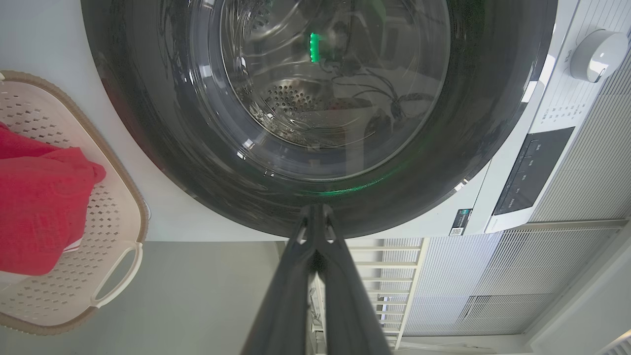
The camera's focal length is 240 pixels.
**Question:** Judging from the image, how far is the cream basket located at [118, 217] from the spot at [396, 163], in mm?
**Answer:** 473

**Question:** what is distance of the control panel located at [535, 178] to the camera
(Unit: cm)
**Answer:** 40.3

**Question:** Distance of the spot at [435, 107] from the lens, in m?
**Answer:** 0.307

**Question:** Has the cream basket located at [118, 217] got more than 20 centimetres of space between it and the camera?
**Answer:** yes

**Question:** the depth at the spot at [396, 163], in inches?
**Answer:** 13.9

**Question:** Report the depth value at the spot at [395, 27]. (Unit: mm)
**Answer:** 286

